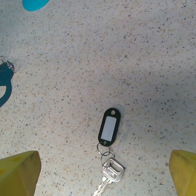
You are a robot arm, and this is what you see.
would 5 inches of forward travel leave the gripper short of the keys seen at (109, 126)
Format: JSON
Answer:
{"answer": false}
